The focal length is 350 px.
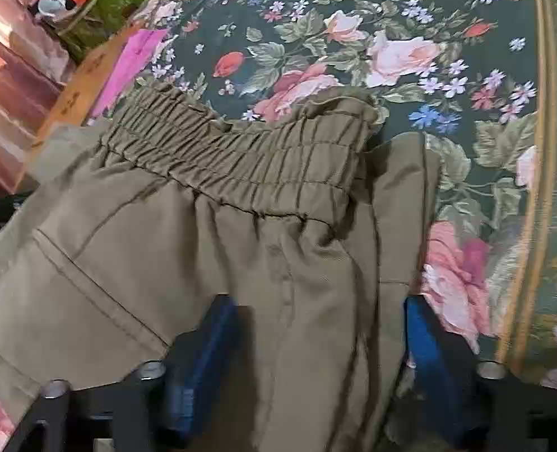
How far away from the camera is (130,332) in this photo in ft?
0.36

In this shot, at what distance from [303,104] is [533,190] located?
10.5 cm

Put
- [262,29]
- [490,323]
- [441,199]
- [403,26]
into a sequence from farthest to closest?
[262,29], [403,26], [441,199], [490,323]

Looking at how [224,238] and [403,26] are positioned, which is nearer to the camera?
[224,238]

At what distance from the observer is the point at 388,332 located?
104mm

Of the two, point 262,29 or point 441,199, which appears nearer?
point 441,199

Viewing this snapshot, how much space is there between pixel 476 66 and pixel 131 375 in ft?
0.67

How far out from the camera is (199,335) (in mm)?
91

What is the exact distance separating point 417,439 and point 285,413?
41mm

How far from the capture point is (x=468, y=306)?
0.323 feet

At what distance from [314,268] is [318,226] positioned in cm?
1.6

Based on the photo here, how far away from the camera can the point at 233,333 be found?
0.339 ft

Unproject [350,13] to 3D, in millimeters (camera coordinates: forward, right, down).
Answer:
(227, 51, -164)

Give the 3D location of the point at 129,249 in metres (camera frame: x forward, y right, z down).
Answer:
(0.128, -0.059, 0.009)

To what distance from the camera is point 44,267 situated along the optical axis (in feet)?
0.41

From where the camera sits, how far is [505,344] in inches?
3.33

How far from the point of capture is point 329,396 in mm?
87

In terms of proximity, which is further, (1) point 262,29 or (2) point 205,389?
(1) point 262,29

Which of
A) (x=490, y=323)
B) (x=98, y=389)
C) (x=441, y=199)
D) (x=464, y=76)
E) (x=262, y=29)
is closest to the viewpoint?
(x=98, y=389)

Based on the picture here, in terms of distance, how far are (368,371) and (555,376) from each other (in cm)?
5.8

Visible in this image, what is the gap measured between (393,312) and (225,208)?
79mm

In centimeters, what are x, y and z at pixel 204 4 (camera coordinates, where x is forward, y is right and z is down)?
(31.5, -8.8, -23.9)

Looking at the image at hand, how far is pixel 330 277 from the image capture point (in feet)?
0.35
